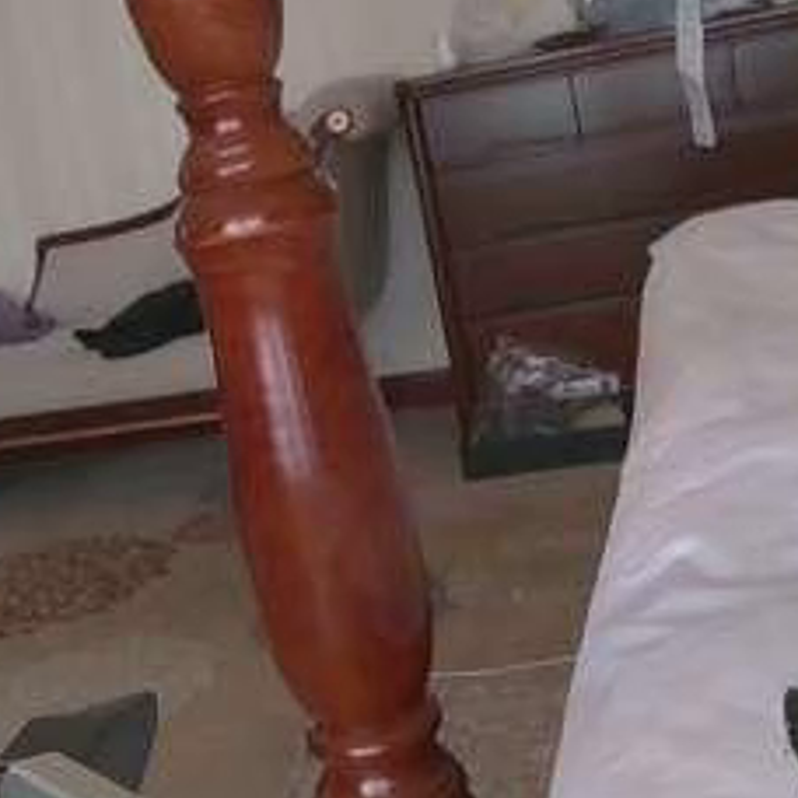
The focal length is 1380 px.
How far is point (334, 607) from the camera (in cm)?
73.5
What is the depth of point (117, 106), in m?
3.842
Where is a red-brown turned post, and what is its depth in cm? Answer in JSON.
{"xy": [330, 540], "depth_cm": 72.7}
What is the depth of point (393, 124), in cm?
332.7
